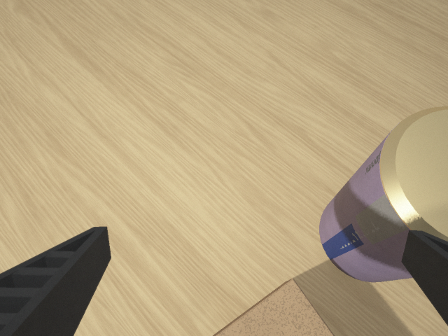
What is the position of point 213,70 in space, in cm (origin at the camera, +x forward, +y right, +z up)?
(29.8, -1.0, 9.4)

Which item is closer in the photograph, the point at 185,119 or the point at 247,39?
the point at 185,119

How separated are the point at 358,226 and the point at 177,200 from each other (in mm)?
141

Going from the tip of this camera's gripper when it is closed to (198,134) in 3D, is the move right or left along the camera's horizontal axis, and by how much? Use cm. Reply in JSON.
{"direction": "left", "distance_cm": 3.3}

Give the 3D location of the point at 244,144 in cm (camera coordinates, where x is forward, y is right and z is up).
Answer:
(26.4, 1.7, 1.9)

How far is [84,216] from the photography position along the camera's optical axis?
9.80 inches

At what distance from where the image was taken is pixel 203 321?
213 mm

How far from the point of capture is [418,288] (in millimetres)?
212

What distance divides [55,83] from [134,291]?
0.712 feet

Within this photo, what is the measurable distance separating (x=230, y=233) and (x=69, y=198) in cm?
13.7

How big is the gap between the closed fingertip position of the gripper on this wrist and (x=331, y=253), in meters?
0.13

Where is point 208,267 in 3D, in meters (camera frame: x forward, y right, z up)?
(0.227, -0.012, -0.073)

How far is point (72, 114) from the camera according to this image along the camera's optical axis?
0.948ft

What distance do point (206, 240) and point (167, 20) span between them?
0.24m

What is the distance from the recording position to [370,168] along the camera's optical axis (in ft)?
0.45

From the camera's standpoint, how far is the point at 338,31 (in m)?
0.31

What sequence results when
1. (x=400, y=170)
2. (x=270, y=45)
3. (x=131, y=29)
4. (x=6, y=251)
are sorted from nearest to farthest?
1. (x=400, y=170)
2. (x=6, y=251)
3. (x=270, y=45)
4. (x=131, y=29)

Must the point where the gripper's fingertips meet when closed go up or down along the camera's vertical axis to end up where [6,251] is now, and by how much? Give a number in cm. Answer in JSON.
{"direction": "down", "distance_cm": 4.0}

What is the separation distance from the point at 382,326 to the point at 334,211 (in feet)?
0.29

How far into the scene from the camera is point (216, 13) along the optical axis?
1.075 ft

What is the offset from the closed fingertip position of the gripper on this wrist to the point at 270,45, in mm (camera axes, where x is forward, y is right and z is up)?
(202, 34, 146)

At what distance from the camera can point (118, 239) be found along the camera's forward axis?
24.0cm

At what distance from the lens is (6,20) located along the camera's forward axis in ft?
1.13

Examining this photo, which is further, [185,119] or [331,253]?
[185,119]

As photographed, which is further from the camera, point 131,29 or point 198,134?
point 131,29

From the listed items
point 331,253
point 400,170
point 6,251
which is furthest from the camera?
point 6,251

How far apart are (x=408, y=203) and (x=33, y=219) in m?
0.26
